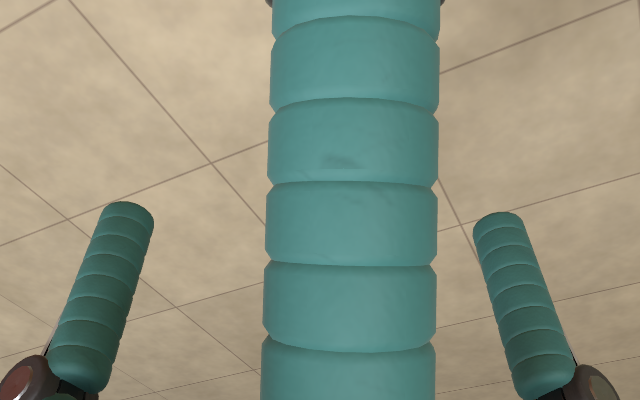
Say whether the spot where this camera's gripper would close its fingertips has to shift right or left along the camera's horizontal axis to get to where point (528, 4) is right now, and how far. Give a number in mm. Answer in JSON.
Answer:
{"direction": "right", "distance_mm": 489}

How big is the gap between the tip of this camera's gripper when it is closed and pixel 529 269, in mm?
60

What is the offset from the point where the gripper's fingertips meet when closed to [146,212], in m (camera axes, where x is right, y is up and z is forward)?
(-0.046, -0.018, 0.014)

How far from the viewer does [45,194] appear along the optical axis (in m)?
1.802

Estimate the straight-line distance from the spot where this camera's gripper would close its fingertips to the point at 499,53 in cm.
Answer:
138.0

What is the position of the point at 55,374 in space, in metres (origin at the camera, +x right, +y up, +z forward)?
(-0.054, -0.036, 0.112)

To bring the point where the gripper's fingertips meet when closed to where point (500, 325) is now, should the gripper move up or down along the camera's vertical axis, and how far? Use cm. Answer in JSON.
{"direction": "down", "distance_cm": 4.5}

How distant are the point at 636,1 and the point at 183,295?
1.792 meters

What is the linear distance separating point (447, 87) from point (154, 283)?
1.354 meters

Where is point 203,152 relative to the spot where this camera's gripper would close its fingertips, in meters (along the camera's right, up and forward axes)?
(-0.349, 0.127, 1.521)

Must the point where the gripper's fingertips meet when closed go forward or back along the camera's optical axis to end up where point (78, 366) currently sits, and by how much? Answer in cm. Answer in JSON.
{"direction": "back", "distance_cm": 1.8}

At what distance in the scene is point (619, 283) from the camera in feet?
6.788

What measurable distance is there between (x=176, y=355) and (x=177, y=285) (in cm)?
57.6

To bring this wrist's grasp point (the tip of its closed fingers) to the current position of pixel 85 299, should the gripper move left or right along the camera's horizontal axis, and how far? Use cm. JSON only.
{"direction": "left", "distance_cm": 5.2}

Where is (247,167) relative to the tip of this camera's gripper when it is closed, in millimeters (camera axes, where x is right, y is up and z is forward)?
(-223, 85, 1561)

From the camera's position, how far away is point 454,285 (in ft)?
6.910

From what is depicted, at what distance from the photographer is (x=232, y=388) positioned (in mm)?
2799

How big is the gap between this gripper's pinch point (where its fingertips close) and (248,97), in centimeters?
141.2

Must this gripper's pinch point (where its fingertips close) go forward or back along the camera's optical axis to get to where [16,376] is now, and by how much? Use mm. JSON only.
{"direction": "back", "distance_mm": 18}

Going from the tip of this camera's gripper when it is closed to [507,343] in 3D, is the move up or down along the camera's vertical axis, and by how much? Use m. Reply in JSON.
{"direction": "down", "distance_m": 0.048}
